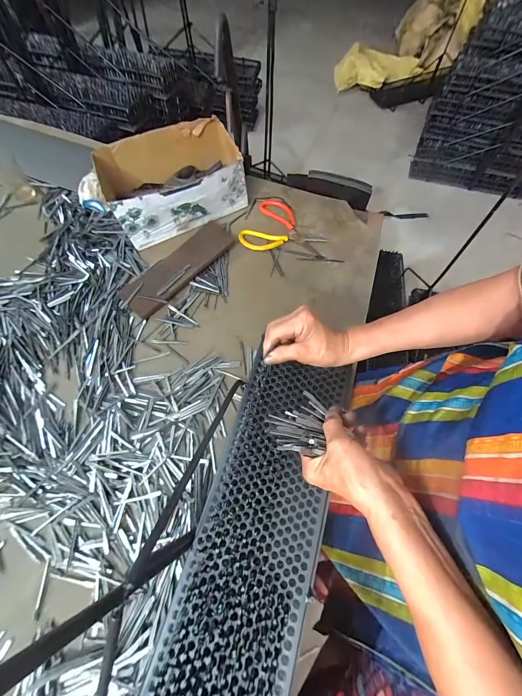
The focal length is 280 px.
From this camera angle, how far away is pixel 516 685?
193mm

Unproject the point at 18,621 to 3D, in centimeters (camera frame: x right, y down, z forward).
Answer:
(-30.9, 34.9, 36.3)

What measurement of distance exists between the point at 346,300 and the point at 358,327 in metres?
0.226

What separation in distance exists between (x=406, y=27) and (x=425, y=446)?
7.772 feet

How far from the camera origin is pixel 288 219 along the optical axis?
641 millimetres

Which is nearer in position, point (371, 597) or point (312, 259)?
point (371, 597)

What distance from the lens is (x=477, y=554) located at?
0.235 m

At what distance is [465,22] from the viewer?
4.552 feet

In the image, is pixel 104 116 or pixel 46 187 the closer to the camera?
pixel 46 187

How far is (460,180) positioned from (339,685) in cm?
175.5

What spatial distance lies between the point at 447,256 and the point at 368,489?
1316 mm

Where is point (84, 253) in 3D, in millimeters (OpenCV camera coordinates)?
(-383, -205, 617)

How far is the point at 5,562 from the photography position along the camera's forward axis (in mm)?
388

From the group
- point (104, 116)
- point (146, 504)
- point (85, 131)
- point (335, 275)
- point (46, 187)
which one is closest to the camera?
point (146, 504)

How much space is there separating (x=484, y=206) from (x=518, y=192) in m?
0.130

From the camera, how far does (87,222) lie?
2.077 feet

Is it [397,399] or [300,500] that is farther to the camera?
[397,399]

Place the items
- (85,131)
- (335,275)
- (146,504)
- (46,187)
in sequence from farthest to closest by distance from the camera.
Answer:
(85,131) → (46,187) → (335,275) → (146,504)

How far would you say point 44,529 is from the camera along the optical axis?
0.404m

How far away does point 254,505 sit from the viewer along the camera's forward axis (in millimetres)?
353

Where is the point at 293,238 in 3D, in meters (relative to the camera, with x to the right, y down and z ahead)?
(0.070, -0.239, 0.621)

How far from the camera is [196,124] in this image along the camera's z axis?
62.6 centimetres

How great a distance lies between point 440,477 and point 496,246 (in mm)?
1539
